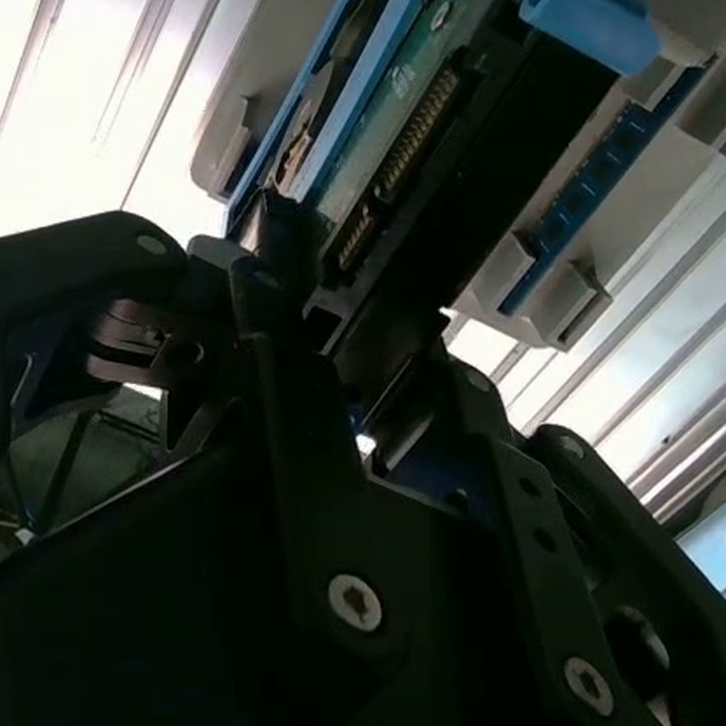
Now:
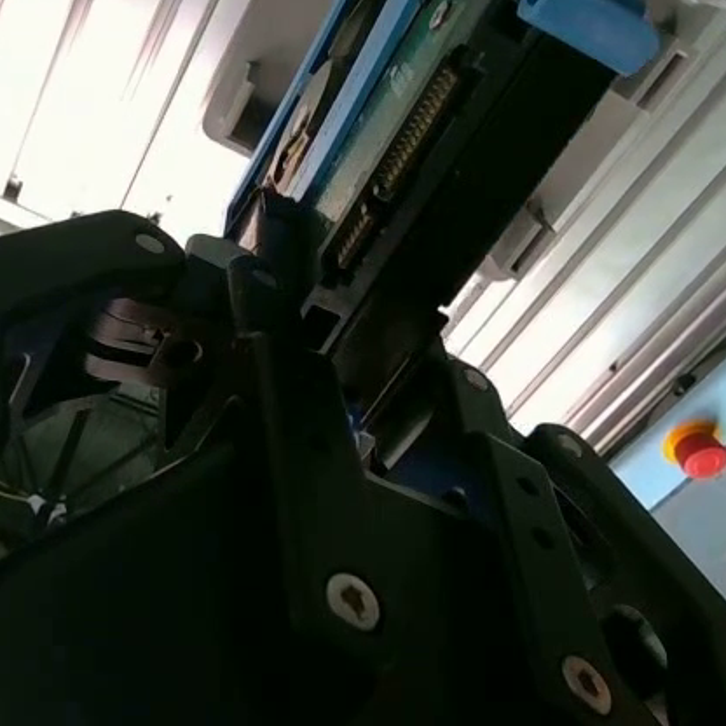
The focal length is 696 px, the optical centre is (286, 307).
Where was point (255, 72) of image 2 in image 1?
[253, 111]
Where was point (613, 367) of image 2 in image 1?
[667, 440]
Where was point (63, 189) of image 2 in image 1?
hidden
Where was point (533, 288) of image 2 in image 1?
[579, 355]
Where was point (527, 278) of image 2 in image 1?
[575, 347]
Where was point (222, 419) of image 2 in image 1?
on the gripper
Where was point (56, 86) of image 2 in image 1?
[16, 123]
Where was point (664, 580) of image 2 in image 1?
on the gripper
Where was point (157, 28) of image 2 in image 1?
[136, 56]
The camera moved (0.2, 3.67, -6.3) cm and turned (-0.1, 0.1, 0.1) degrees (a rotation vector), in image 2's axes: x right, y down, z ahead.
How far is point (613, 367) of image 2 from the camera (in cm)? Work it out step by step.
Match in image 1: (667, 440)
Lens distortion: small
Without the rotation = (667, 440) rotated by (0.1, -0.1, -0.1) degrees = (666, 438)
Shift in y = 438 - 367 = 71 px
Pixels from centre = 438 - 307 = 131 px
Depth = (focal length * move down - pixels from centre * move ahead) / shift = (696 * 3.67 - 131 * (-6.3)) / 71 = (2554.32 - (-825.3)) / 71 = 3379.62 / 71 = 47.6 cm
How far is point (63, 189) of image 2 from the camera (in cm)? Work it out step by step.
Match in image 1: hidden, so can't triangulate
Depth by eye ~ 40.6 cm
